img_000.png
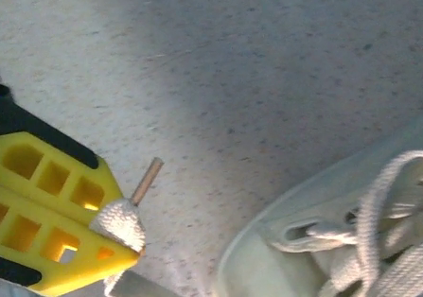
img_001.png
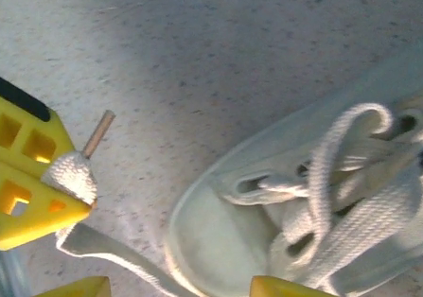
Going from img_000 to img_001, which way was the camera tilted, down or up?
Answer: Down
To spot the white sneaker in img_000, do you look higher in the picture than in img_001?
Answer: No
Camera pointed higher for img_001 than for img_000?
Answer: No
